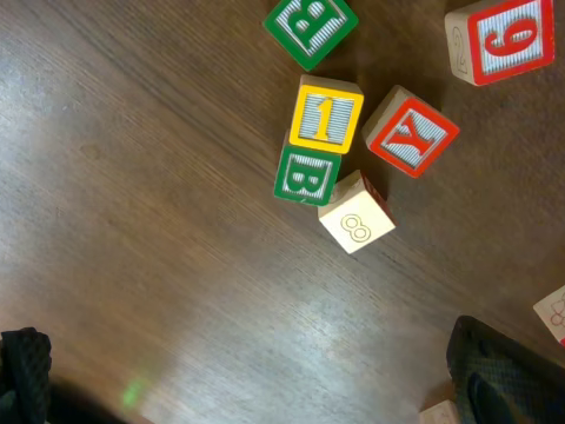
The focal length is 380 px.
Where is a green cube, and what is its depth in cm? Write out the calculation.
Position in the image: (308, 169)
Edges: (277, 170), (334, 182)
Apparent size = sqrt((334 - 277)^2 + (182 - 170)^2) = 58 px
True size ≈ 3.0 cm
Depth = focal length * true size / apparent size = 380 * 3.0 / 58 = 19.7 cm
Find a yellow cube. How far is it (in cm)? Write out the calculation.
Position in the image: (328, 99)
Edges: (319, 150), (334, 80)
Apparent size = sqrt((334 - 319)^2 + (150 - 80)^2) = 72 px
True size ≈ 3.4 cm
Depth = focal length * true size / apparent size = 380 * 3.4 / 72 = 17.9 cm
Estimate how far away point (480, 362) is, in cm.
7.5
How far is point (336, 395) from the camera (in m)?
0.319
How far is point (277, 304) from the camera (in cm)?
28.4
